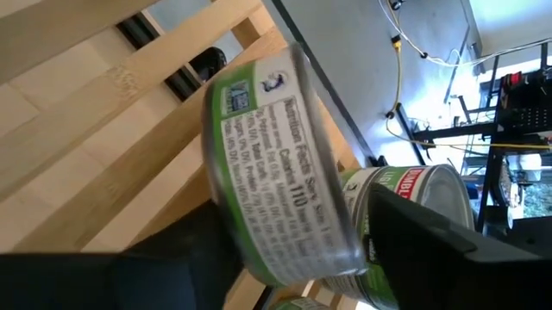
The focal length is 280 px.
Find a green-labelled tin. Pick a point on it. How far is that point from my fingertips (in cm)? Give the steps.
Where the fingertips would meet: pixel (301, 202), depth: about 10.9 cm
Green-labelled tin: pixel (272, 172), depth: about 7.7 cm
Ahead = object depth - fingertip depth = 7.7 - 10.9 = -3.2 cm
Right of the fingertips: about -1.1 cm
Down from the fingertips: about -1.3 cm
Total distance = sqrt(ahead^2 + right^2 + down^2) = sqrt((-3.2)^2 + (-1.1)^2 + (-1.3)^2) = 3.6 cm
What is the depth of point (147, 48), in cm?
11.7
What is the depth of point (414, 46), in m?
2.77
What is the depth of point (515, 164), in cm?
166.5
